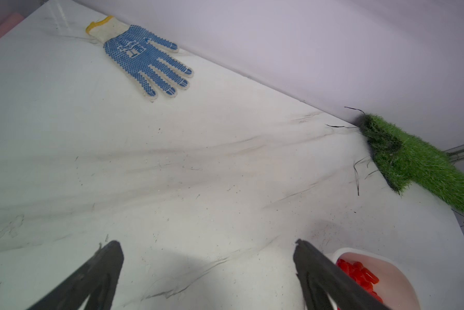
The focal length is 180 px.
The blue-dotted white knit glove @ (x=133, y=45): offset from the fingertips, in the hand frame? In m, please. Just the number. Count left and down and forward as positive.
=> [+0.166, -0.109, +0.367]
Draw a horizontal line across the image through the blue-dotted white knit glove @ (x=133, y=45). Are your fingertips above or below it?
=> below
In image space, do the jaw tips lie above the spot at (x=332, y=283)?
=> yes
